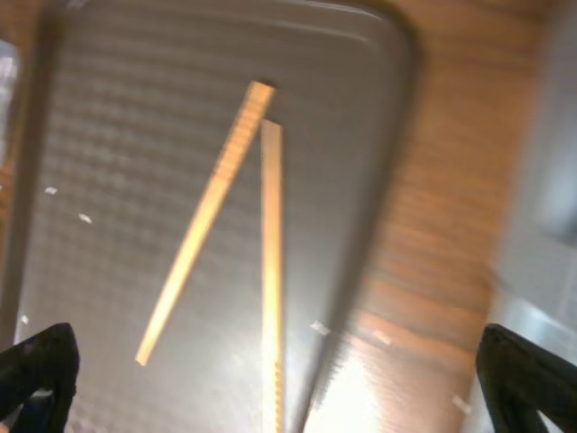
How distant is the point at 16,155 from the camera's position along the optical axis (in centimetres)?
34.3

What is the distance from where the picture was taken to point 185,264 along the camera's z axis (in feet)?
0.991

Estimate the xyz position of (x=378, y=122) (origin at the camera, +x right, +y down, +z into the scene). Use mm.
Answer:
(58, -62, 255)

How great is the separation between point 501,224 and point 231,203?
0.180 metres

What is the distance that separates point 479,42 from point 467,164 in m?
0.073

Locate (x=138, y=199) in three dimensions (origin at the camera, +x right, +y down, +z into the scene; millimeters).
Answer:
(-119, -14, 309)

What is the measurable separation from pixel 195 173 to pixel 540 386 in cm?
25.9

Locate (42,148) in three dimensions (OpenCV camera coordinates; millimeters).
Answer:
(-213, -59, 331)

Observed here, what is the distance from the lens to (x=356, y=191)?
10.34 inches

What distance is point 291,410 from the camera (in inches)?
11.33

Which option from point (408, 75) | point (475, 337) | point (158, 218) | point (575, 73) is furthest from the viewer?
point (158, 218)

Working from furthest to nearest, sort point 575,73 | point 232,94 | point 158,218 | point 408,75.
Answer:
point 158,218 → point 232,94 → point 408,75 → point 575,73

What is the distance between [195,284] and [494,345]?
246mm

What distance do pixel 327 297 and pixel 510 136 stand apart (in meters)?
0.154

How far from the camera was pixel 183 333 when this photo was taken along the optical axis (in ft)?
1.010

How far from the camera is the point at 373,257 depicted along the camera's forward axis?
0.264 metres

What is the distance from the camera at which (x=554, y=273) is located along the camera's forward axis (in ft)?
0.569

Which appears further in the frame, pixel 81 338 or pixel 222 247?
pixel 81 338

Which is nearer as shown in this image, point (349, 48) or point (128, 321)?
point (349, 48)

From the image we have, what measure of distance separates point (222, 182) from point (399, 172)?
0.125 m

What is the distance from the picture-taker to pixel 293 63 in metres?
0.266

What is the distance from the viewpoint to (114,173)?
31.3cm

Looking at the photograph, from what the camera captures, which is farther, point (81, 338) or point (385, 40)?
point (81, 338)
